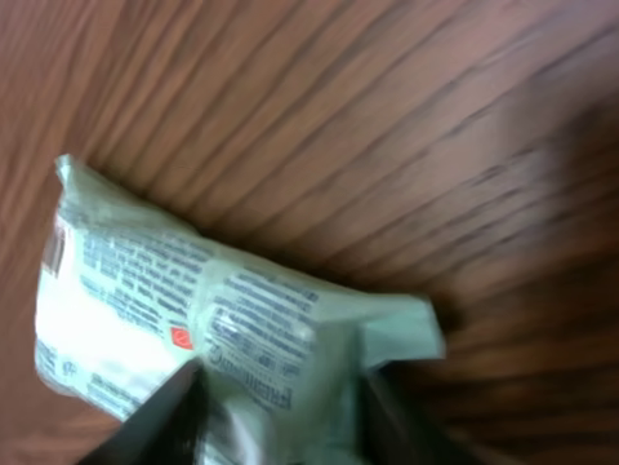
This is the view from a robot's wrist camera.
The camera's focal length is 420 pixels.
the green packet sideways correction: left: 31 millimetres
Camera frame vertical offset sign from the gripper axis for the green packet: up
